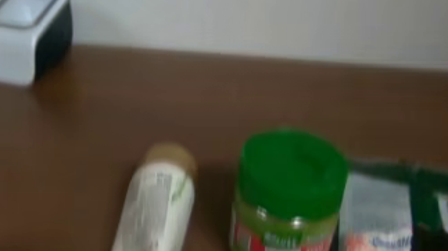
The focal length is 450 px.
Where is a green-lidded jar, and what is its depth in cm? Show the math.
Position in the image: (294, 169)
Edges: (236, 196), (337, 219)
Size in pixels = sqrt((337 - 236)^2 + (219 - 196)^2) = 104 px
Physical size ≈ 6.1 cm
Depth = focal length * physical size / size in pixels = 450 * 6.1 / 104 = 26.4 cm
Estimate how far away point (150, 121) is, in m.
0.471
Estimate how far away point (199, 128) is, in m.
0.459
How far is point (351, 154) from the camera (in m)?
0.424
